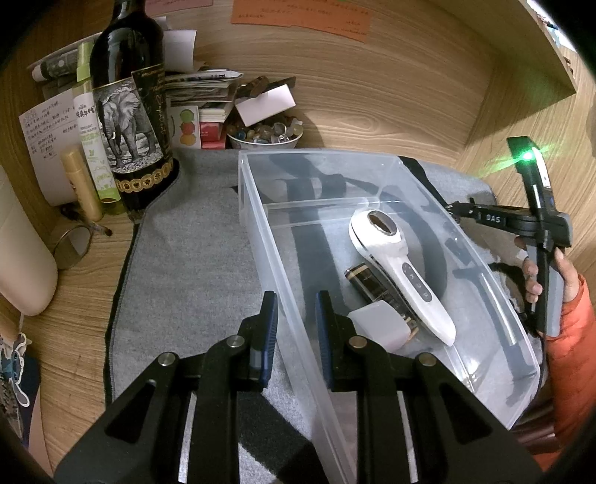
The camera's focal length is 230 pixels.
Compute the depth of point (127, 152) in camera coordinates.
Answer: 6 in.
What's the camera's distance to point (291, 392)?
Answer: 5 in.
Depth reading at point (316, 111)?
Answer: 11 in.
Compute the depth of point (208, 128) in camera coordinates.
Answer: 9 in.
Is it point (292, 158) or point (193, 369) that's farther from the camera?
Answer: Point (292, 158).
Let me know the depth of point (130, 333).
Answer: 5 in.
